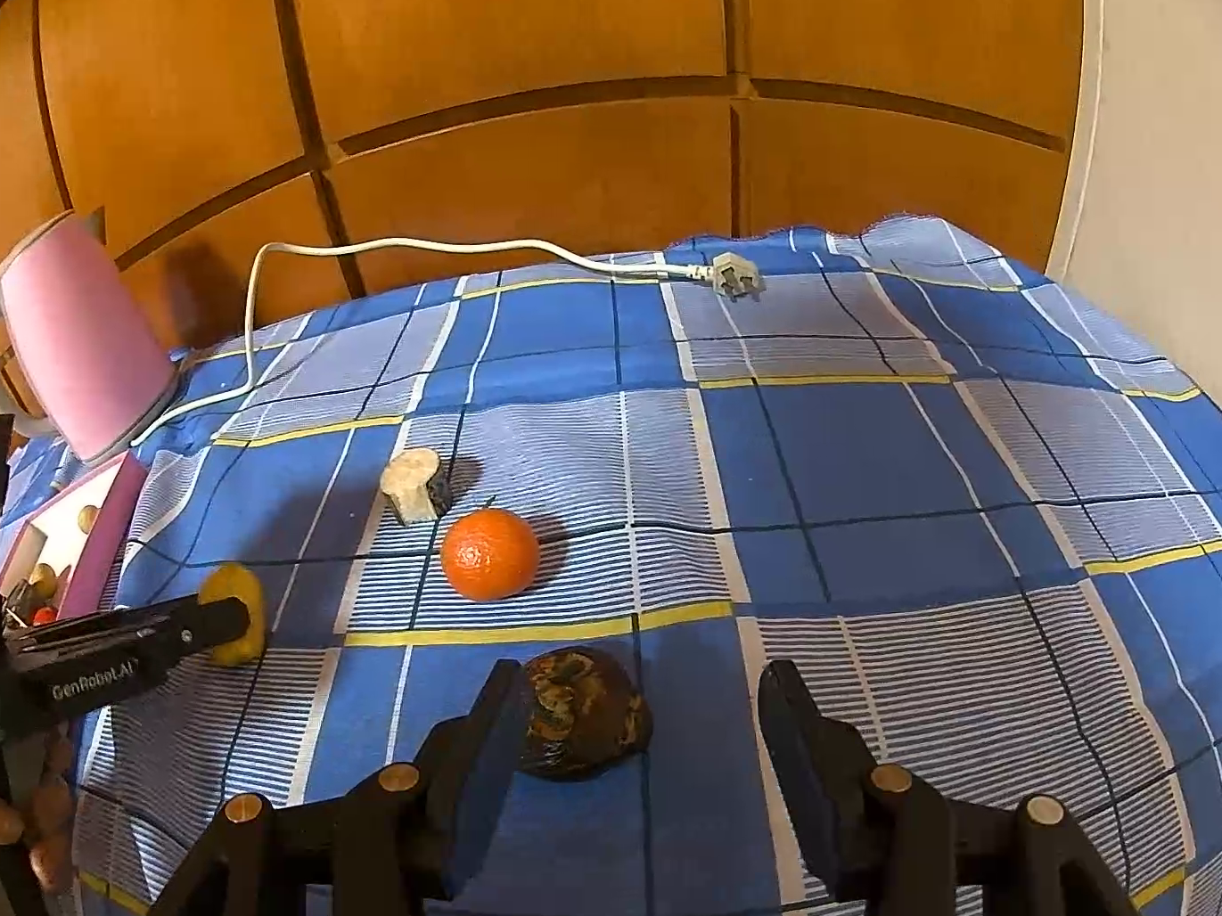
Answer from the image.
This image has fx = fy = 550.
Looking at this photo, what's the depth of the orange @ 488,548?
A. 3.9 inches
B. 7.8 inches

B.

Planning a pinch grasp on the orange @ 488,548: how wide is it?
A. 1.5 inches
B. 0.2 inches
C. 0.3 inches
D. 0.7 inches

A.

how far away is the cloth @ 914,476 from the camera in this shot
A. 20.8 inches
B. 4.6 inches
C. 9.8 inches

C.

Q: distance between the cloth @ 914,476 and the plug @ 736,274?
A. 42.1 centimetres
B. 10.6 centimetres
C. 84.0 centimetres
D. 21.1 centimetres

D.

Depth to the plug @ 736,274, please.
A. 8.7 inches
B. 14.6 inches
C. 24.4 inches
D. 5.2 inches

B.

